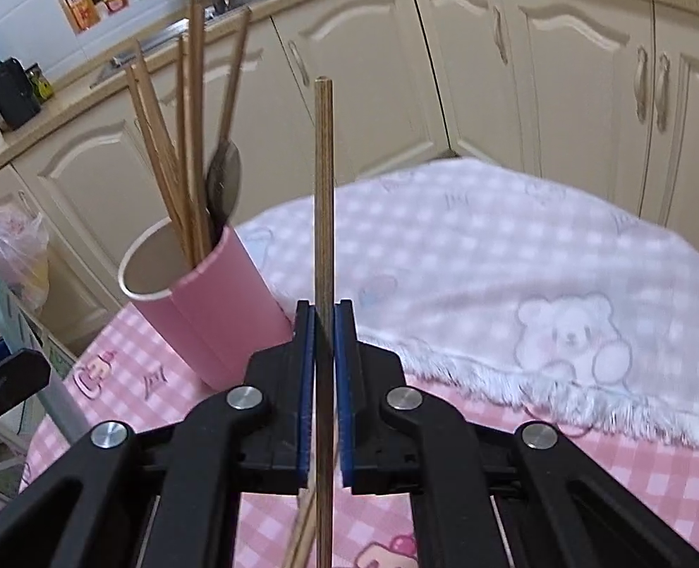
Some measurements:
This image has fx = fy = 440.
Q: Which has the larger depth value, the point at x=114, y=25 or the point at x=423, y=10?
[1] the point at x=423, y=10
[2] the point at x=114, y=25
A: 2
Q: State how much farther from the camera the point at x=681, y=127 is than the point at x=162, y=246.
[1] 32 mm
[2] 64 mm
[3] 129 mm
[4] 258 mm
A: 4
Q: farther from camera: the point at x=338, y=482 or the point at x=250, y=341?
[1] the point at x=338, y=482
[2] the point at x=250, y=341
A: 2
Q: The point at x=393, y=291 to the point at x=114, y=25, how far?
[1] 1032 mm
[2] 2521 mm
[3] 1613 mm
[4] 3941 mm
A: 3
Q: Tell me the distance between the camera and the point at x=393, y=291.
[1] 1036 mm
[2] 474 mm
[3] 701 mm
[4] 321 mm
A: 4
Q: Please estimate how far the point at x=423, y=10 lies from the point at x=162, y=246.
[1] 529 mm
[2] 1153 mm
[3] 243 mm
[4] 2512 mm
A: 2
